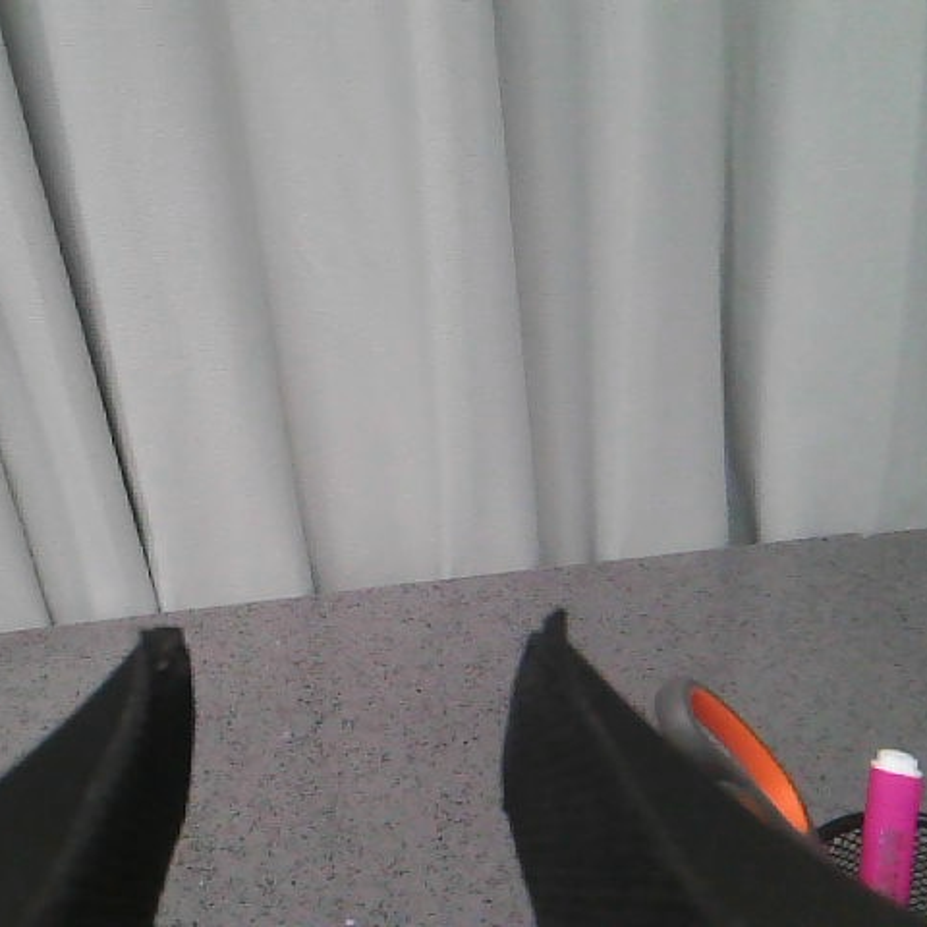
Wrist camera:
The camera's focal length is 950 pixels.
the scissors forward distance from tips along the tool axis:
14.7 centimetres
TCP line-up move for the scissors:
Right: 10.9 centimetres, down: 11.9 centimetres
